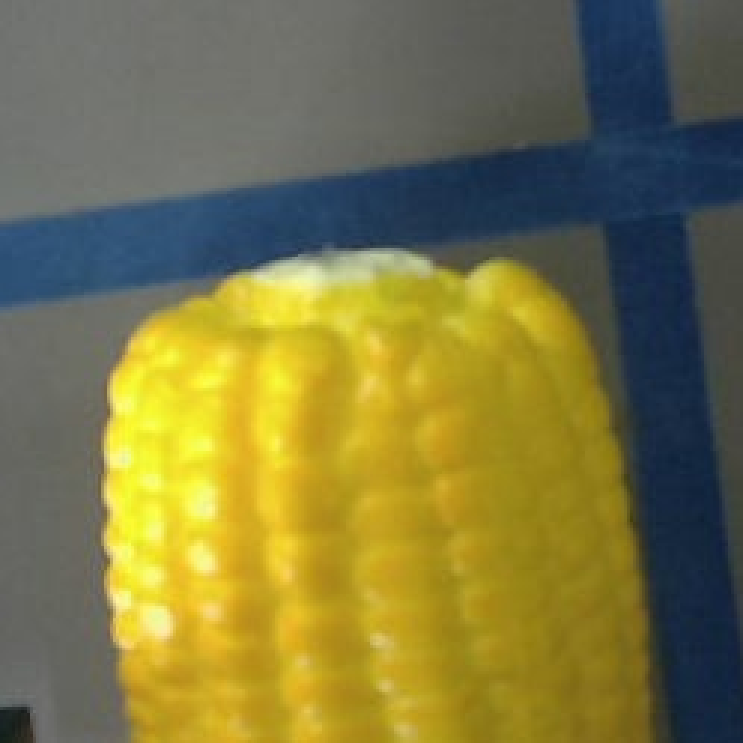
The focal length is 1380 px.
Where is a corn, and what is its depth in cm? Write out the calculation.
Pixel: (377, 622)
Edge pixels: (114, 626), (641, 592)
Apparent size = √((641 − 114)² + (626 − 592)²) = 528 px
Actual size ≈ 4.9 cm
Depth = focal length × actual size / apparent size = 1380 × 4.9 / 528 = 12.8 cm
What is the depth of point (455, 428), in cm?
11.8
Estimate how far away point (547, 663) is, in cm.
12.1
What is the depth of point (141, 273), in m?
0.160
